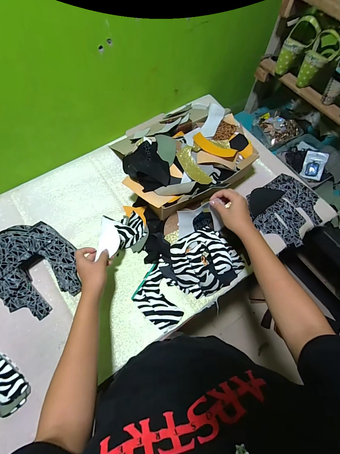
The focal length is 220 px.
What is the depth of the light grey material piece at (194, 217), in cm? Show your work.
Edges: (178, 234), (224, 225)
True size ≈ 11.9 cm
Apparent size = √((224 − 178)² + (234 − 225)²) = 47 px
Distance = focal length × true size / apparent size = 220 × 11.9 / 47 = 55.7 cm
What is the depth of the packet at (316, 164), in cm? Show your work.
Edges: (318, 151), (309, 179)
True size ≈ 10.8 cm
Apparent size = √((318 − 309)² + (179 − 151)²) = 29 px
Distance = focal length × true size / apparent size = 220 × 10.8 / 29 = 81.9 cm
